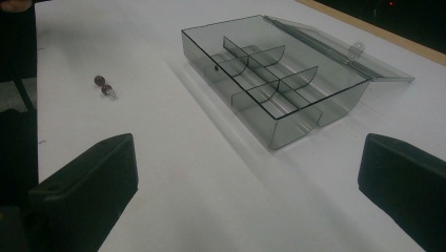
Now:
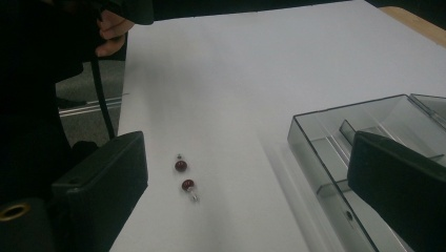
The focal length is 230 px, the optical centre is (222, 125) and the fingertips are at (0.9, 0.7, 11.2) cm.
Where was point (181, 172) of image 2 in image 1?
[100, 85]
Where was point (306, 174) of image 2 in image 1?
[200, 72]
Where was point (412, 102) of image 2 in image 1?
[268, 21]
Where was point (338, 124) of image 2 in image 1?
[220, 40]
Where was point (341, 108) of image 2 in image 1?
[216, 24]
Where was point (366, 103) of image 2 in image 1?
[234, 21]
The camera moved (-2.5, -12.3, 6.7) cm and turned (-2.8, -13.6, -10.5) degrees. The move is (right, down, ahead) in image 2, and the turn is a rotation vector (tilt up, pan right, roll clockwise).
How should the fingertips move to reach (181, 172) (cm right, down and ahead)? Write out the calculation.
In image 1: (100, 85)
Lens distortion: small
Corrected for the turn = (100, 85) rotated by (2.8, 13.6, 10.5) degrees = (171, 62)
Parallax in y = 62 - 172 = -110 px
Pixels from centre = 62 - 125 = -63 px
Depth = (focal length * move down - pixels from centre * move ahead) / parallax = (230 * (-12.3) - (-63) * 6.7) / (-110) = (-2829 - (-422.1)) / (-110) = -2406.9 / (-110) = 21.9 cm
Right of the camera = (x - centre x) * depth / focal length = (181 - 222) * 21.9 / 230 = -3.9 cm
Down from the camera = (y - centre y) * depth / focal length = (172 - 125) * 21.9 / 230 = 4.5 cm
Offset = (right, down, depth) - fingertips = (-3.9, 4.5, 21.9) - (0.9, 0.7, 11.2) = (-4.8, 3.8, 10.7) cm
If I closed now, would that point be between the fingertips? no
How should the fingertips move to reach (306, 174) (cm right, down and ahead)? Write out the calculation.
In image 1: (200, 72)
Lens distortion: small
Corrected for the turn = (200, 72) rotated by (2.8, 13.6, 10.5) degrees = (266, 61)
Parallax in y = 61 - 174 = -113 px
Pixels from centre = 61 - 125 = -64 px
Depth = (focal length * move down - pixels from centre * move ahead) / parallax = (230 * (-12.3) - (-64) * 6.7) / (-113) = (-2829 - (-428.8)) / (-113) = -2400.2 / (-113) = 21.2 cm
Right of the camera = (x - centre x) * depth / focal length = (306 - 222) * 21.2 / 230 = 7.7 cm
Down from the camera = (y - centre y) * depth / focal length = (174 - 125) * 21.2 / 230 = 4.5 cm
Offset = (right, down, depth) - fingertips = (7.7, 4.5, 21.2) - (0.9, 0.7, 11.2) = (6.8, 3.8, 10.0) cm
If I closed now, would that point be between the fingertips? no
